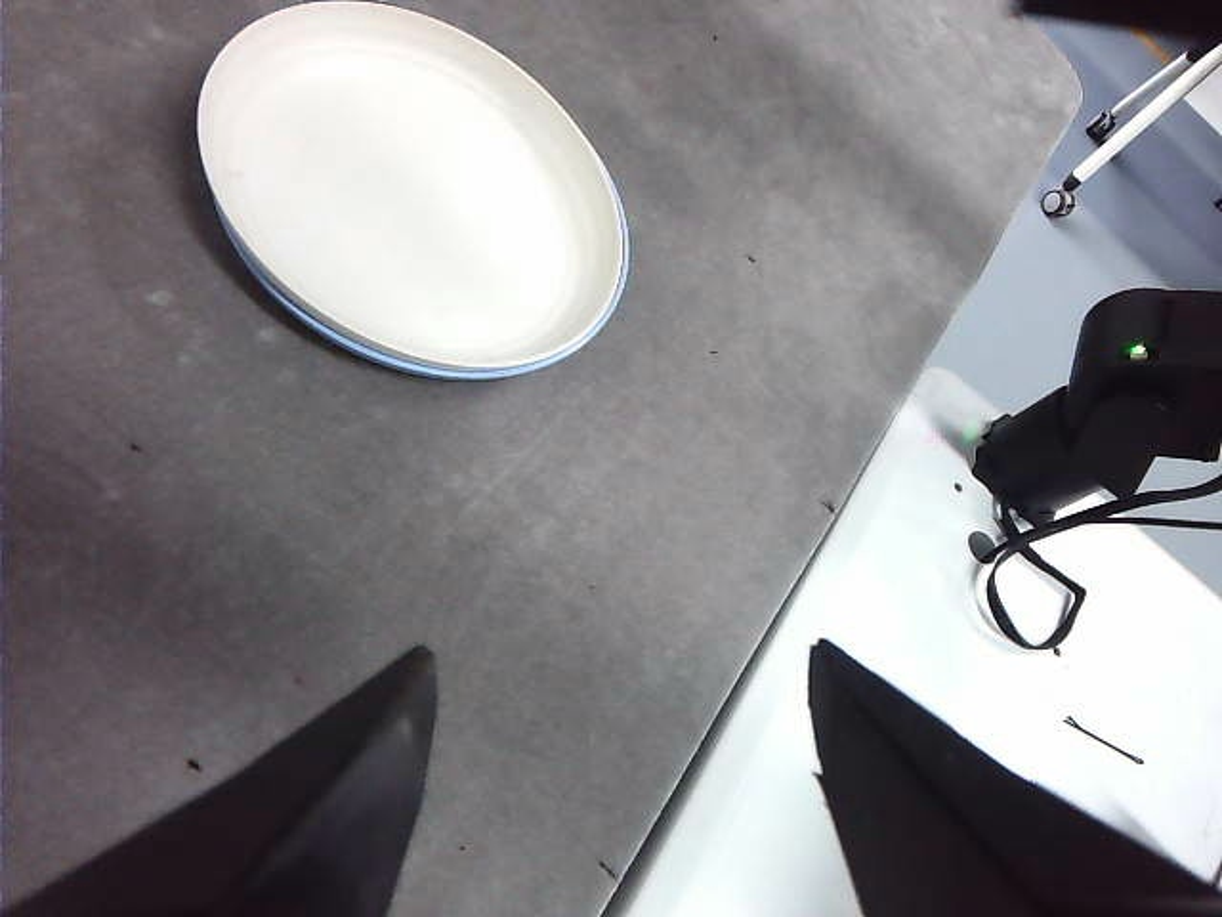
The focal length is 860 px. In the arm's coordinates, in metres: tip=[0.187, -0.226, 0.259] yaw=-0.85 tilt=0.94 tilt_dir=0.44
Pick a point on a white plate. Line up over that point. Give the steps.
White plate: pixel (405, 186)
Where the gripper would land: (398, 856)
Gap right in the picture ≈ -0.039 m
Gap up in the picture ≈ 0.301 m
Picture right, in the arm's axes = (cos(yaw), sin(yaw)) = (cos(-0.85), sin(-0.85)) = (0.660, -0.751)
Picture up, in the arm's axes = (-sin(yaw), cos(yaw)) = (0.751, 0.660)
Move = gap right × picture right + gap up × picture up = -0.039 × (0.660, -0.751) + 0.301 × (0.751, 0.660) = (0.200, 0.228) m
Goal = tip + move = (0.187, -0.226) + (0.200, 0.228) = (0.387, 0.002) m
Length of the move = √(0.200² + 0.228²) = 0.303 m
Lined up already (within 0.02 m)? 0.303 ≥ 0.02, so no
